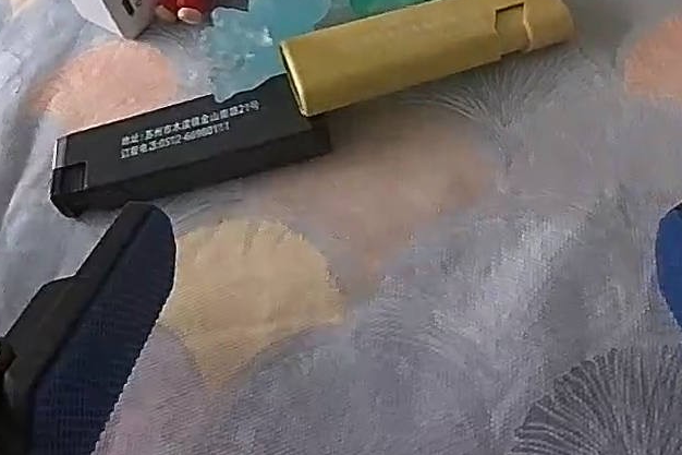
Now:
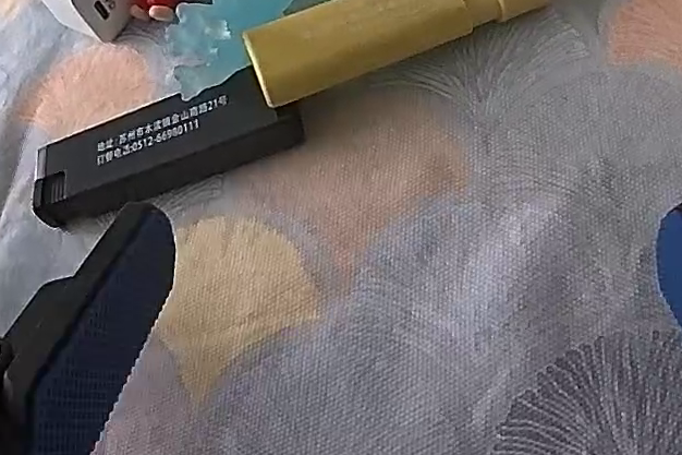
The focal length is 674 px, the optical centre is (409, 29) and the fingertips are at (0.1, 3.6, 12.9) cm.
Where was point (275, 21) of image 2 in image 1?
[311, 32]
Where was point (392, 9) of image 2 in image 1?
[427, 30]
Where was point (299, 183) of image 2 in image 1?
[325, 191]
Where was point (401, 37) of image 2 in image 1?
[435, 58]
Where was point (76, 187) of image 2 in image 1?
[98, 178]
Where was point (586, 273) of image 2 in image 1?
[601, 290]
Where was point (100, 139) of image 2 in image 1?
[125, 133]
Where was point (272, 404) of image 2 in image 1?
[291, 402]
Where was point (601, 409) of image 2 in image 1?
[613, 416]
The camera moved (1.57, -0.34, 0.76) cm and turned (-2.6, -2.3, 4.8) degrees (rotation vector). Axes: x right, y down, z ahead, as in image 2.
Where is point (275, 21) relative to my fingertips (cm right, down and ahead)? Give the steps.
Same point in image 1: (311, 32)
Lens distortion: small
Corrected for the turn = (311, 32) rotated by (2.6, 2.3, -4.8) degrees = (338, 9)
Parallax in x = 338 - 275 = 63 px
Pixels from centre = 338 - 409 = -71 px
Depth = (focal length × move right - pixels from centre × move ahead) / parallax = (674 × 1.57 - (-71) × 0.76) / 63 = (1058.18 - (-53.96)) / 63 = 1112.14 / 63 = 17.7 cm
Right of the camera = (x - centre x) × depth / focal length = (275 - 409) × 17.7 / 674 = -3.5 cm
Down from the camera = (y - centre y) × depth / focal length = (21 - 29) × 17.7 / 674 = -0.2 cm
Offset = (right, down, depth) - fingertips = (-3.5, -0.2, 17.7) - (0.1, 3.6, 12.9) = (-3.6, -3.8, 4.8) cm
Would closing now pinch that exact spot? no
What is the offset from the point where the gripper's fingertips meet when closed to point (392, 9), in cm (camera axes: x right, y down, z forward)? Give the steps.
Same point in image 1: (427, 30)
Lens distortion: small
Corrected for the turn = (427, 30) rotated by (2.6, 2.3, -4.8) degrees = (453, -3)
Parallax in x = 453 - 392 = 61 px
Pixels from centre = 453 - 409 = 44 px
Depth = (focal length × move right - pixels from centre × move ahead) / parallax = (674 × 1.57 - 44 × 0.76) / 61 = (1058.18 - 33.44) / 61 = 1024.74 / 61 = 16.8 cm
Right of the camera = (x - centre x) × depth / focal length = (392 - 409) × 16.8 / 674 = -0.4 cm
Down from the camera = (y - centre y) × depth / focal length = (9 - 29) × 16.8 / 674 = -0.5 cm
Offset = (right, down, depth) - fingertips = (-0.4, -0.5, 16.8) - (0.1, 3.6, 12.9) = (-0.5, -4.1, 3.9) cm
Would closing now pinch that exact spot? no
